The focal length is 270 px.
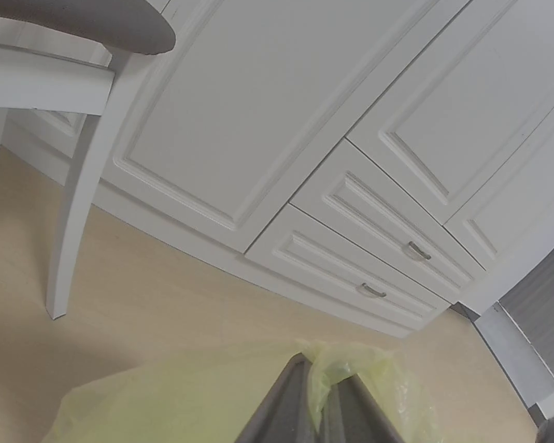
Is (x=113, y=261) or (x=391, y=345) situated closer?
(x=113, y=261)

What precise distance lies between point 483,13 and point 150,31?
1.982ft

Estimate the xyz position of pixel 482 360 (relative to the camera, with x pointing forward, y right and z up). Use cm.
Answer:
(143.8, 143.4, -101.8)

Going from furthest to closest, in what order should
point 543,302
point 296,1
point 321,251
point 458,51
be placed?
point 543,302 > point 321,251 > point 458,51 > point 296,1

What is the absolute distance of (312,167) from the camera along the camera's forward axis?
21.31 inches

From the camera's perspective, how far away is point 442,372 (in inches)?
38.57

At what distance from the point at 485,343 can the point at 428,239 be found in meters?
2.11

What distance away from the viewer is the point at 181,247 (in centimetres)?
64.6

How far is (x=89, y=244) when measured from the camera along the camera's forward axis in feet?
1.63

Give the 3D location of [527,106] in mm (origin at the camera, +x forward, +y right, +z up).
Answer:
(458, 612, 293)

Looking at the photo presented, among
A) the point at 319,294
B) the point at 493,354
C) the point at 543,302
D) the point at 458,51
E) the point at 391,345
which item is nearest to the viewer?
the point at 458,51

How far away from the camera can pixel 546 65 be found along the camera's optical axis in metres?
0.39

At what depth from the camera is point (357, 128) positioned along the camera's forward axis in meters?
0.50

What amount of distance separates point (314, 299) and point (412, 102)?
59.0 cm

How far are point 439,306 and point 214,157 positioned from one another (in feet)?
3.04

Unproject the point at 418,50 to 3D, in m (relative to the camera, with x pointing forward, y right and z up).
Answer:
(0.409, 0.259, 0.328)

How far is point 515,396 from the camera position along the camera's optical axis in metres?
1.29

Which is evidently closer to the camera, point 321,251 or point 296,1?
point 296,1

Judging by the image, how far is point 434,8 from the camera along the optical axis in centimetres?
36.0

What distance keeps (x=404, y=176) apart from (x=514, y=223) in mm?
513

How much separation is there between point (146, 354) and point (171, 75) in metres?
0.48

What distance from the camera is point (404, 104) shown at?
47.1 cm
